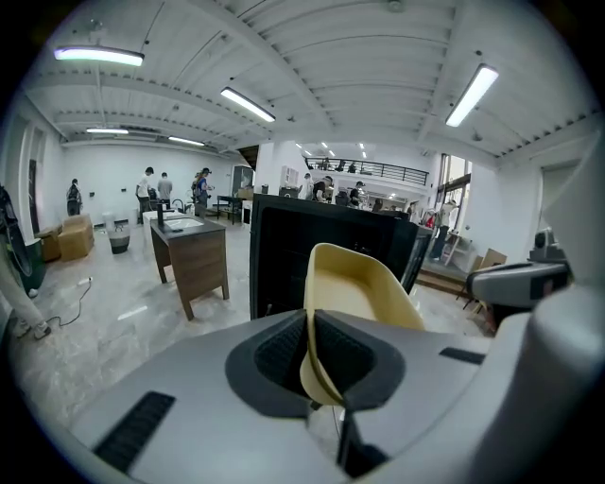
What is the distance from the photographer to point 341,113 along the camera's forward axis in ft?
7.49

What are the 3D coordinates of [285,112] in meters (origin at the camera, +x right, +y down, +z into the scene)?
(-0.403, -2.801, 2.482)

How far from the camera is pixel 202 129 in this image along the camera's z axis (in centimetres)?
308.0

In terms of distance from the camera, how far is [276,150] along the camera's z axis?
3.63 metres

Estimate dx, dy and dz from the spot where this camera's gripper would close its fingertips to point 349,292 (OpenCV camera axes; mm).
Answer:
(45, 7, 49)

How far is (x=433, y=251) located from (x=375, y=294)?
4.53m

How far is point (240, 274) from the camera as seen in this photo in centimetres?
179.4

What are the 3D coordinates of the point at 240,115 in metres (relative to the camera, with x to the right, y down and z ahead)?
(-1.536, -3.025, 2.608)

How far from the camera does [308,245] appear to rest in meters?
0.64

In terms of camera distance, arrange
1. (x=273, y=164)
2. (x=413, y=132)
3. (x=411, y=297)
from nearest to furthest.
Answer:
1. (x=411, y=297)
2. (x=413, y=132)
3. (x=273, y=164)

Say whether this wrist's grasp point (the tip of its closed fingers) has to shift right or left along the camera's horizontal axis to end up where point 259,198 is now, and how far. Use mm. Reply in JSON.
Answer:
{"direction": "left", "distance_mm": 129}

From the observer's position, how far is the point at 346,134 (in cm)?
278.9

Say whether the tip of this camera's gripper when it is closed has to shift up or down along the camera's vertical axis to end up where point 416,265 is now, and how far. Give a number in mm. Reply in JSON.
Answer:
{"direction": "down", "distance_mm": 44}

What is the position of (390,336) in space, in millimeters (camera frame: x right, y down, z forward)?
(47, 52, 62)

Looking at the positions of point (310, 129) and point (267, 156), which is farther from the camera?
point (267, 156)

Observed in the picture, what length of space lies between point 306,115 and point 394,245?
3.57 metres

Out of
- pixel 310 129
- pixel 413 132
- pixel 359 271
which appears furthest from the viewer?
pixel 310 129

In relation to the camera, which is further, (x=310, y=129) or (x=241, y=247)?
(x=310, y=129)

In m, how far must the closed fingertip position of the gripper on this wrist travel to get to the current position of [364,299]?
0.08

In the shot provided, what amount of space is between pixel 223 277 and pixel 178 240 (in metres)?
0.56

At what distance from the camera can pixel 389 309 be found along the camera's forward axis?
14.0 centimetres

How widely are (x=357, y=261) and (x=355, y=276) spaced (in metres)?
0.02

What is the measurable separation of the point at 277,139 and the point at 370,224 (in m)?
4.42

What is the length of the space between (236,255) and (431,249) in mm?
4806

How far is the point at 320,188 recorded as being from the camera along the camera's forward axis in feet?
9.02

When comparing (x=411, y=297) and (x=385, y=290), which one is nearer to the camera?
(x=385, y=290)

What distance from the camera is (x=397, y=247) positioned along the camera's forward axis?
26.5cm
